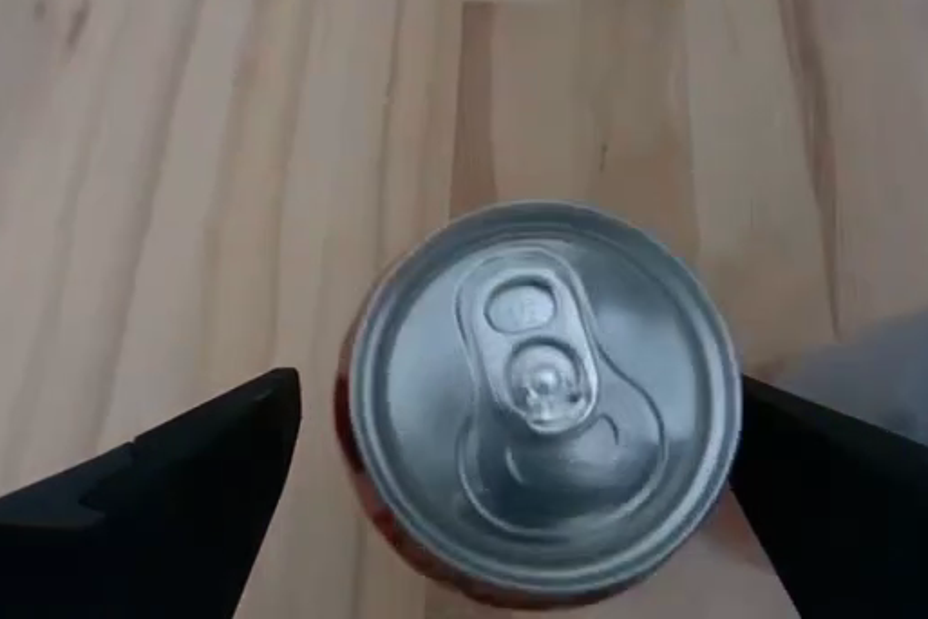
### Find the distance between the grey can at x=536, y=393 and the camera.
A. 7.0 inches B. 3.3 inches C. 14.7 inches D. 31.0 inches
B.

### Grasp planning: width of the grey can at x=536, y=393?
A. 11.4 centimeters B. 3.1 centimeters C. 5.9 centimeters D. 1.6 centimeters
C.

